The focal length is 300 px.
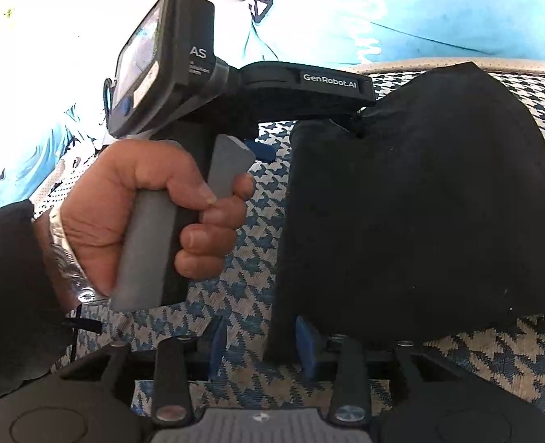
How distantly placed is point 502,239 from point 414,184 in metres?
0.06

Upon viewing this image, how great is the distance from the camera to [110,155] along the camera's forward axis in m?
0.14

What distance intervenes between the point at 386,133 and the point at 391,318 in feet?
0.45

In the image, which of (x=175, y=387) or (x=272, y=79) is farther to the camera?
(x=272, y=79)

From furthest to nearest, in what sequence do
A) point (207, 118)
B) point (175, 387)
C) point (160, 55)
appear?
point (207, 118) > point (160, 55) > point (175, 387)

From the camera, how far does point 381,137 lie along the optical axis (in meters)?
0.21

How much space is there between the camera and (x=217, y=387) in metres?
0.16

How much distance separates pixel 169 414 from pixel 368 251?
13.2 cm

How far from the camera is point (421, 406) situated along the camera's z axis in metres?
0.05

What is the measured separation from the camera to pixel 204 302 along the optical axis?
0.694 feet

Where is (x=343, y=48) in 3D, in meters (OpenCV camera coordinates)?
(0.112, -0.272, 0.410)

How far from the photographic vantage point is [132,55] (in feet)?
0.51

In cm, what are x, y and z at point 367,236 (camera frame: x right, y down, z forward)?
(5.3, 0.8, 16.4)

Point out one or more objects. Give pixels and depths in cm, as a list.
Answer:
- black garment (420, 213): 15.1 cm
- blue-and-beige houndstooth cushion (241, 279): 21.4 cm

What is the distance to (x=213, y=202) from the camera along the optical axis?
0.16 metres

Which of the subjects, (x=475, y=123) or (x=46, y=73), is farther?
(x=46, y=73)

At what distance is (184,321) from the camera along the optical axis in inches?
8.04

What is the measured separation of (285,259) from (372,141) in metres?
0.11
